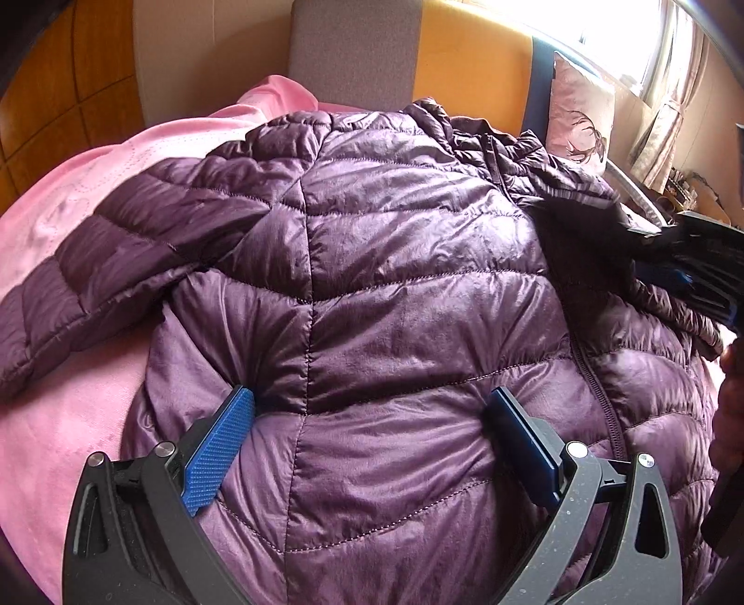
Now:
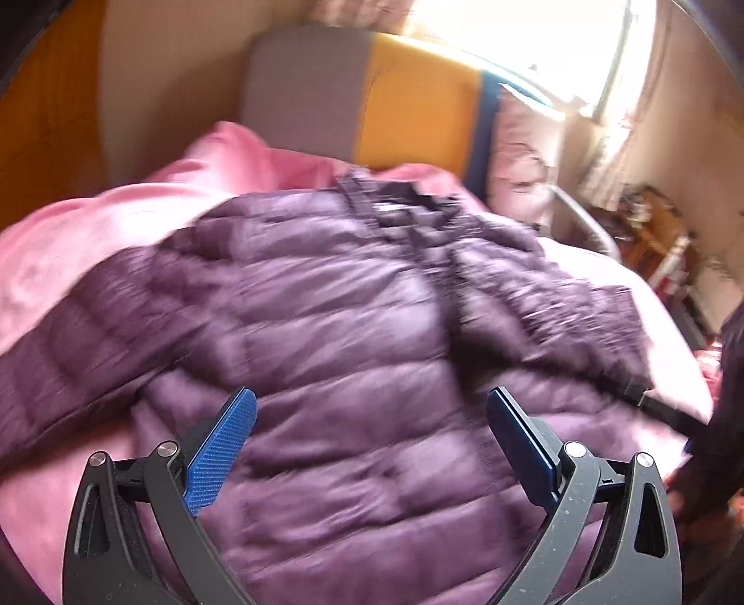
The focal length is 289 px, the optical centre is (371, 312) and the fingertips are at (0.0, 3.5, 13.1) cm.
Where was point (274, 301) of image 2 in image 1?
[349, 194]
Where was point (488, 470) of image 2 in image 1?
[610, 405]
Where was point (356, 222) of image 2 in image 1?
[434, 141]
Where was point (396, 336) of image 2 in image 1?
[497, 241]
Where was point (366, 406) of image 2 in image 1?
[474, 314]
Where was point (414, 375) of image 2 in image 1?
[521, 286]
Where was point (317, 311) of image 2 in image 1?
[401, 209]
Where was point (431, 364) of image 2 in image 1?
[537, 277]
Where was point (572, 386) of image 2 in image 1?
[662, 329]
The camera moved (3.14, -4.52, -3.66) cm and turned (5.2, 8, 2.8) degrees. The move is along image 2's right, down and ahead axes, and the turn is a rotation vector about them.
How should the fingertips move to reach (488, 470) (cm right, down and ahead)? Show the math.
Same point in image 1: (610, 405)
Lens distortion: too large to triangulate
Depth ≈ 14.8 cm
Right of the camera ≈ 7.2 cm
Down from the camera ≈ 9.7 cm
From the fingertips = (right, down, depth) - fingertips = (7.2, 9.7, 14.8) - (0.0, 3.5, 13.1) = (7.2, 6.2, 1.7) cm
Would the fingertips close on that exact spot? no
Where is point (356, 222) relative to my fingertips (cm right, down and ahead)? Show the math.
Same point in image 1: (434, 141)
Lens distortion: too large to triangulate
Depth ≈ 27.6 cm
Right of the camera ≈ -1.5 cm
Down from the camera ≈ -8.9 cm
From the fingertips = (right, down, depth) - fingertips = (-1.5, -8.9, 27.6) - (0.0, 3.5, 13.1) = (-1.5, -12.4, 14.5) cm
Would the fingertips close on that exact spot? no
